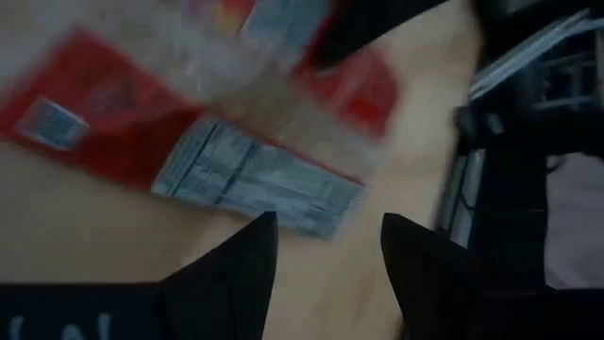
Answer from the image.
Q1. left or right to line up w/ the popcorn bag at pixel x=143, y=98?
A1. Left

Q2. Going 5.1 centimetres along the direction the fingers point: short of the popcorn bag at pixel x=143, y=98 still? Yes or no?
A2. No

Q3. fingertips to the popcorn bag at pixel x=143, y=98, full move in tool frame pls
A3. Left 7.6 centimetres, up 4.1 centimetres and forward 3.1 centimetres

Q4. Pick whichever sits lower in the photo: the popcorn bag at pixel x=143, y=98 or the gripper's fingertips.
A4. The gripper's fingertips

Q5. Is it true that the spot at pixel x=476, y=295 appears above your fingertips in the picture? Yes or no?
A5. No

